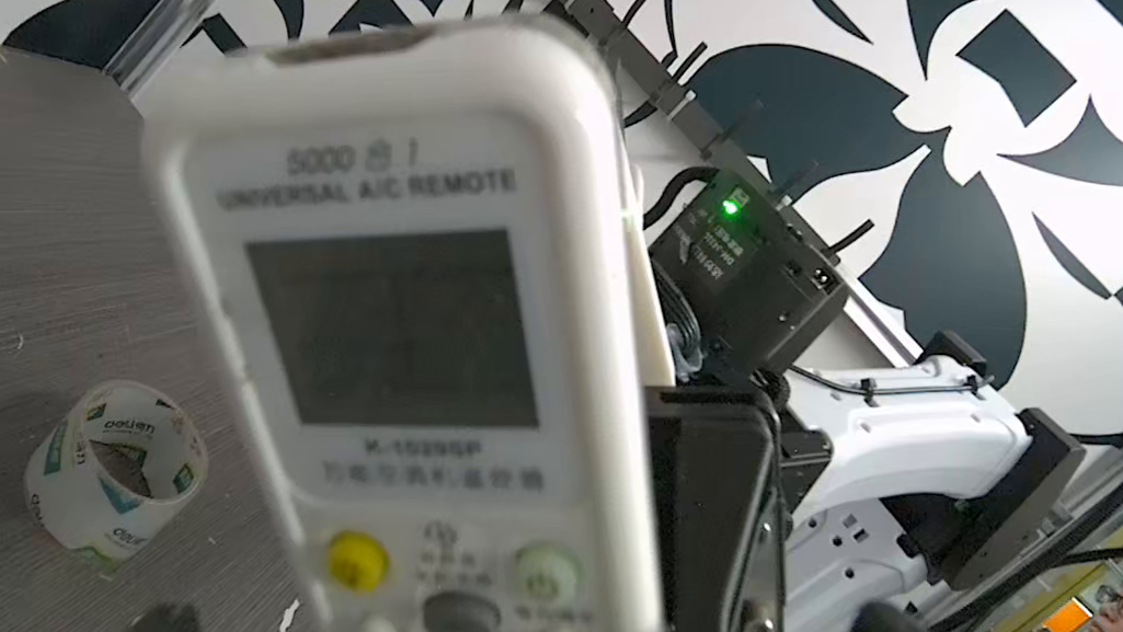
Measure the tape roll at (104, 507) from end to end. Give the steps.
True span ≈ 8.1 cm
Edge pixels: (59, 421), (170, 521)
Span in the image = √((170 − 59)² + (521 − 421)²) = 149 px
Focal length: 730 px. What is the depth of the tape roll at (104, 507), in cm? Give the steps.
Distance from the camera = focal length × true span ÷ span in the image = 730 × 8.1 ÷ 149 = 39.7 cm
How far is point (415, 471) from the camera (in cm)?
8.3
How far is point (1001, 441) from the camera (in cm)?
38.7
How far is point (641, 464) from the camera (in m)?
0.081
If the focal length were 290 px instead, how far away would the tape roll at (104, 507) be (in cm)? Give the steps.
Distance from the camera = focal length × true span ÷ span in the image = 290 × 8.1 ÷ 149 = 15.8 cm
